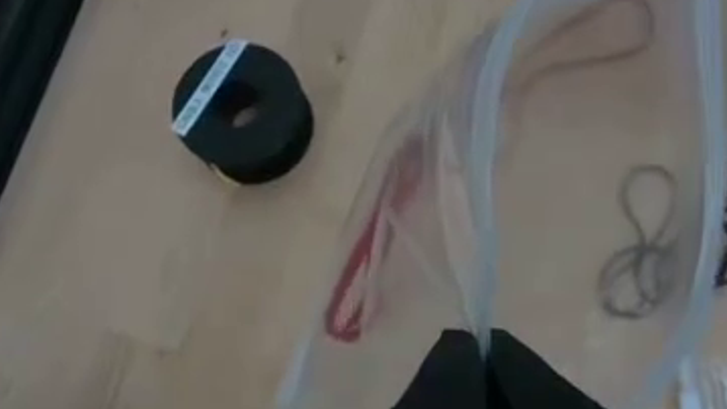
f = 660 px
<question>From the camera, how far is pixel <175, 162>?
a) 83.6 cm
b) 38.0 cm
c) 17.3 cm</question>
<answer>b</answer>
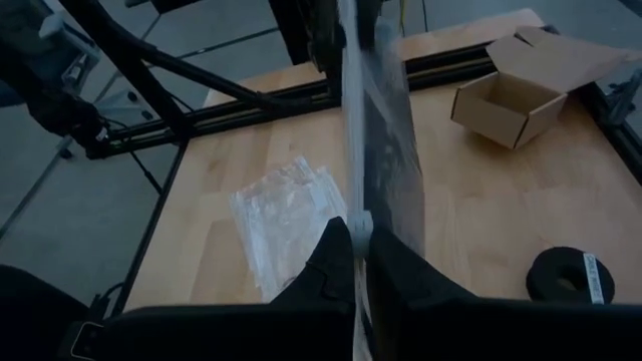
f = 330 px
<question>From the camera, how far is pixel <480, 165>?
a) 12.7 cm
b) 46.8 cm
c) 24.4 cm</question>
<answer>b</answer>
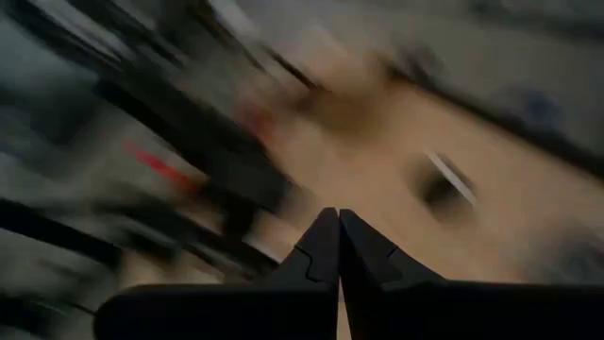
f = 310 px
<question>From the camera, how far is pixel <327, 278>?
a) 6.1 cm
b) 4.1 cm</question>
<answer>a</answer>
